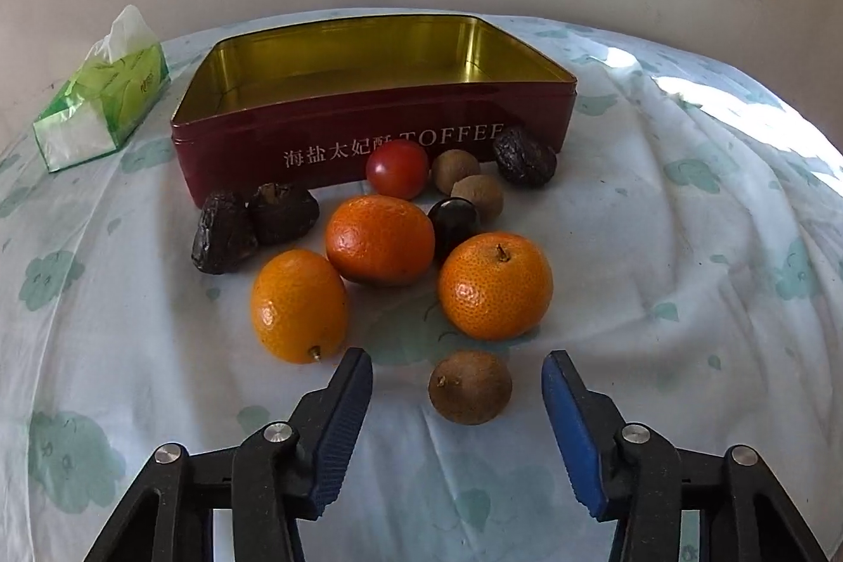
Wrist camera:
Query: Hey, how wide's the brown round fruit near <469, 385> in metres?
Result: 0.025
Query: Q: distance between the red tomato near <398, 165> and the brown round fruit near <469, 385> in metres?
Result: 0.111
Query: Compute the depth of the brown round fruit near <469, 385> in camera coordinates. [metres]
Result: 0.110
Query: How far back from the lens is the red tomato in metres?
Result: 0.180
